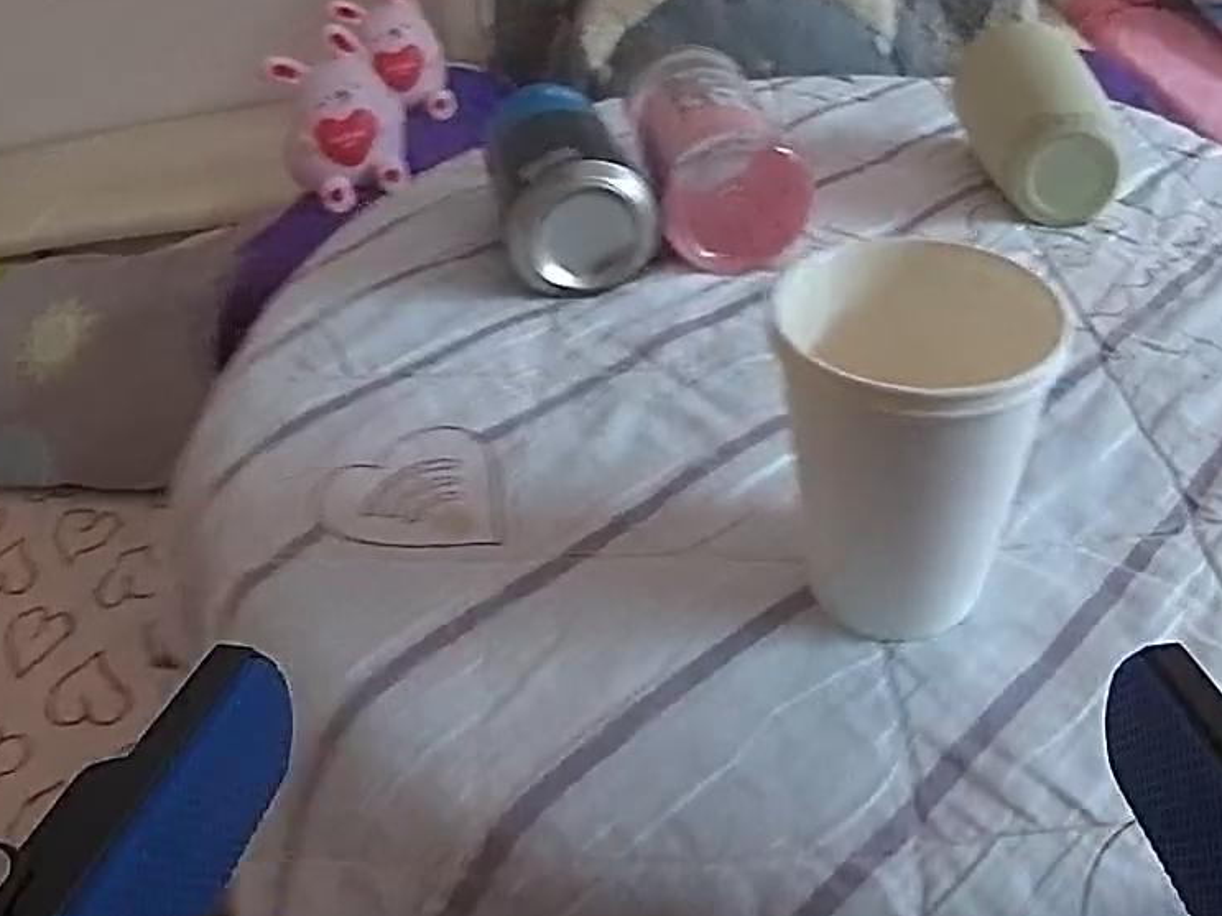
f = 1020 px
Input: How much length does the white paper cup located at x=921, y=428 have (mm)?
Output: 106 mm
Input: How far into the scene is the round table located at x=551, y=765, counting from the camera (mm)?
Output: 245 mm
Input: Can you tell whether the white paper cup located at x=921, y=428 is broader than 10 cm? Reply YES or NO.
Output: NO
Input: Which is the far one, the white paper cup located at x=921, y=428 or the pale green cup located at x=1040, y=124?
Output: the pale green cup
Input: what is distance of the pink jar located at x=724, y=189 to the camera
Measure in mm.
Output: 433 mm
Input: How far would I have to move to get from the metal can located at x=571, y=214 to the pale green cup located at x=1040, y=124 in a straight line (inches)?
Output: 8.7 in
